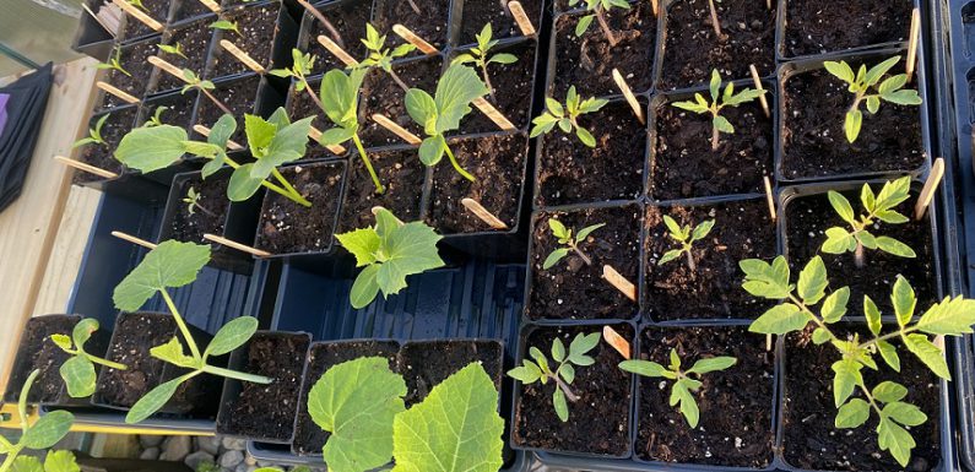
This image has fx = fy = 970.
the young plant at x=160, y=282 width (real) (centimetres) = 10.0
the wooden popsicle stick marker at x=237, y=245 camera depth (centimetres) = 76.0
